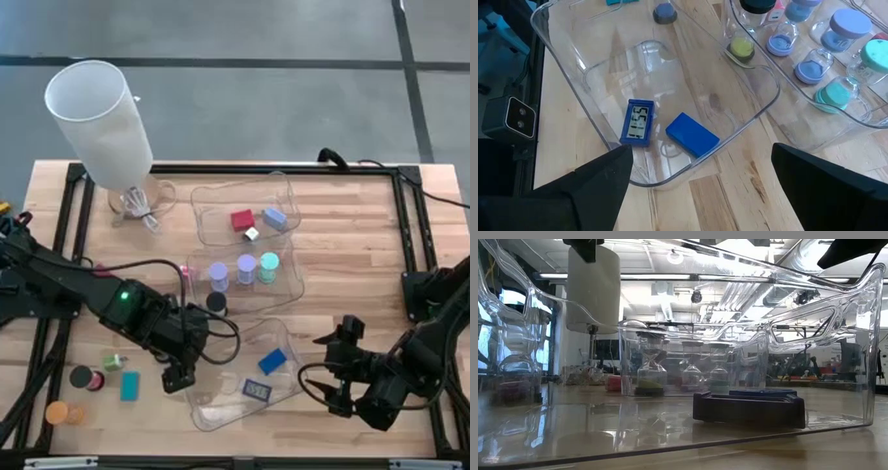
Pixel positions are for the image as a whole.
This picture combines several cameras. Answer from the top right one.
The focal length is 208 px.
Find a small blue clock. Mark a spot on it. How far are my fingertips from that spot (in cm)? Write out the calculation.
Where the fingertips would meet: pixel (707, 151), depth ~ 10.9 cm
Small blue clock: pixel (637, 121), depth ~ 27.0 cm
Forward = object depth - fingertip depth = 27.0 - 10.9 = 16.1 cm
Right of the fingertips ~ -7.5 cm
Down from the fingertips ~ -1.2 cm
Distance = sqrt(forward**2 + right**2 + down**2) = sqrt(16.1**2 + (-7.5)**2 + (-1.2)**2) = 17.8 cm
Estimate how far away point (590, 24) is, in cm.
37.9
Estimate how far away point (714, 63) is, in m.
0.343
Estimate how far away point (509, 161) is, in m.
0.257
